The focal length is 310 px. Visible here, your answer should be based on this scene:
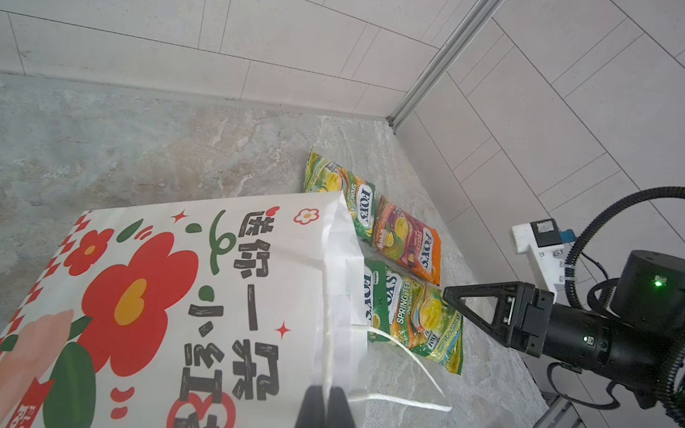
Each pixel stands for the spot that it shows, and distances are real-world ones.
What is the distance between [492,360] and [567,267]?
309mm

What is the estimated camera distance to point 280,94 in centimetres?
68.2

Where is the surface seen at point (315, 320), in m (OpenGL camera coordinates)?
(-0.015, -0.053, -0.162)

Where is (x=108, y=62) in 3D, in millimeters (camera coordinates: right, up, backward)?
(-374, 227, -475)

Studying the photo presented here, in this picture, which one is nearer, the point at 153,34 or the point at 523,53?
the point at 153,34

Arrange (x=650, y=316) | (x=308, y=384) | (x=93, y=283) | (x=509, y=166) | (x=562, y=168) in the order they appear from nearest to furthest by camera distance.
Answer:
1. (x=308, y=384)
2. (x=93, y=283)
3. (x=650, y=316)
4. (x=562, y=168)
5. (x=509, y=166)

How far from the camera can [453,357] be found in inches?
21.34

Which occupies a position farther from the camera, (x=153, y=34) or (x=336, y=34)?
(x=336, y=34)

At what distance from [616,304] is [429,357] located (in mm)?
267

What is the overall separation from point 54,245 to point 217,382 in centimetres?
32.4

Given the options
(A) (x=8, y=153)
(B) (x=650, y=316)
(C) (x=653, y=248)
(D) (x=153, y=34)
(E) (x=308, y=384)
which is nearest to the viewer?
(E) (x=308, y=384)

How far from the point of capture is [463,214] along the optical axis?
807 millimetres

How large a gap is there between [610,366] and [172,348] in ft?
1.350

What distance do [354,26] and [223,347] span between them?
62.8cm

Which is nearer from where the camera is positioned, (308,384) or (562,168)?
(308,384)

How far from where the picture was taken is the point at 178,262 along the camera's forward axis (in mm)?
201

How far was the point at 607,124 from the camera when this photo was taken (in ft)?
1.945

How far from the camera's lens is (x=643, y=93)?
0.557m

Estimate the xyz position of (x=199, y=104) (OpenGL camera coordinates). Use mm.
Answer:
(-264, 187, -555)

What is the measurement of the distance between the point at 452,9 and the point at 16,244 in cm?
83.8

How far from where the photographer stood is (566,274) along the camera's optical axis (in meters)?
0.378

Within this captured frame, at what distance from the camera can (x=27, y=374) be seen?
0.548ft

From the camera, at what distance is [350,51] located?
0.673m
